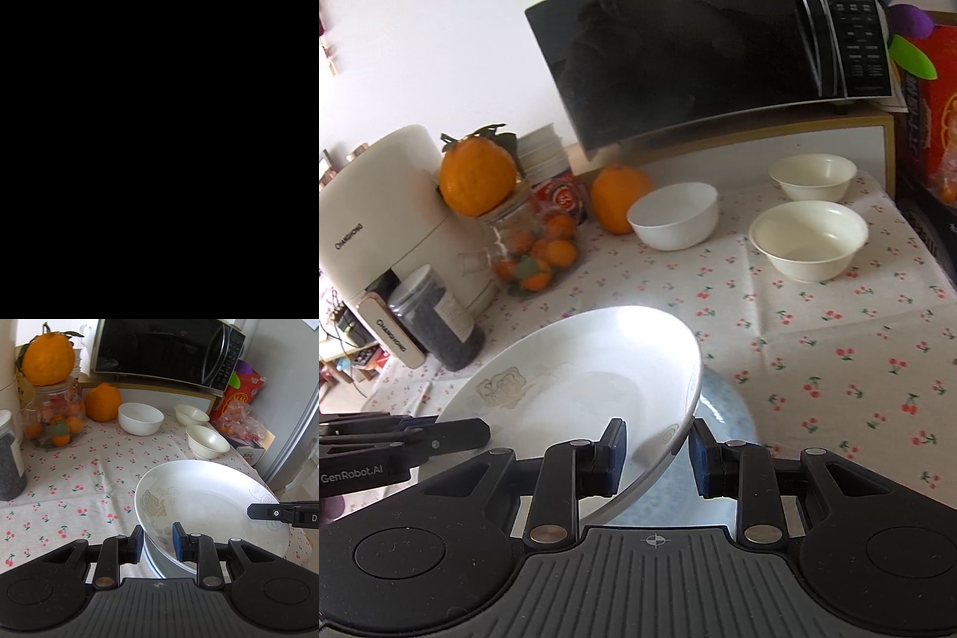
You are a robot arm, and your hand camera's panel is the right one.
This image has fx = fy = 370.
Q: Can you measure the point at <778, 35> to the cream appliance at pixel <371, 217>?
A: From the point at <778, 35> to the cream appliance at pixel <371, 217> it is 54.3 cm.
Q: Guess how far the point at <673, 89> is from the lens.
A: Relative to the camera, the point at <673, 89> sits at a depth of 40.5 cm.
Q: Let me know the depth of the cream appliance at pixel <371, 217>.
A: Looking through the camera, the cream appliance at pixel <371, 217> is about 35.0 cm away.
Q: Between the point at <673, 89> and the point at <858, 368>, how far is it?
A: The direct distance between the point at <858, 368> and the point at <673, 89> works out to 39.1 cm.
Q: Does the point at <778, 35> lie beyond 70 cm of the camera?
A: no
Q: Work out which of the point at <537, 365> and the point at <858, 368> is closer to the camera.
A: Comparing how far the point at <537, 365> and the point at <858, 368> are from the camera, the nearer is the point at <537, 365>.
